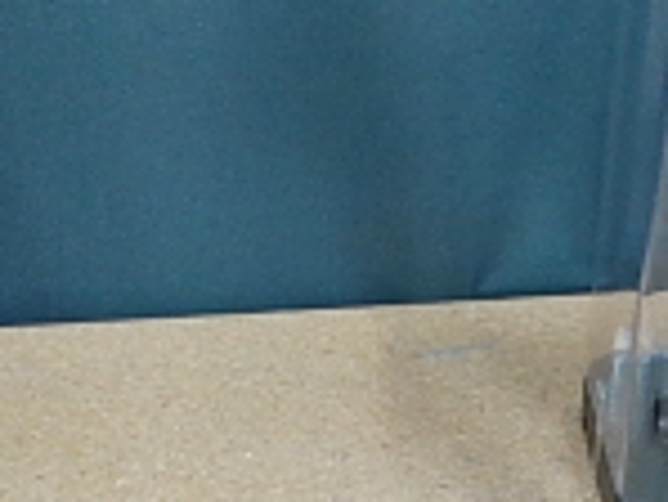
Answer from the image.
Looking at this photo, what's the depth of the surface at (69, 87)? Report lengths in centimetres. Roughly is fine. 72 cm
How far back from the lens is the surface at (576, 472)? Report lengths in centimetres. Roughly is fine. 66 cm
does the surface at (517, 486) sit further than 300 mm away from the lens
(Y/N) Y
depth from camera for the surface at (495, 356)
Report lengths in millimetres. 738 mm
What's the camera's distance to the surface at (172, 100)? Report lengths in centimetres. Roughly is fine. 72 cm
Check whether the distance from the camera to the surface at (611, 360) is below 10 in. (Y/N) N
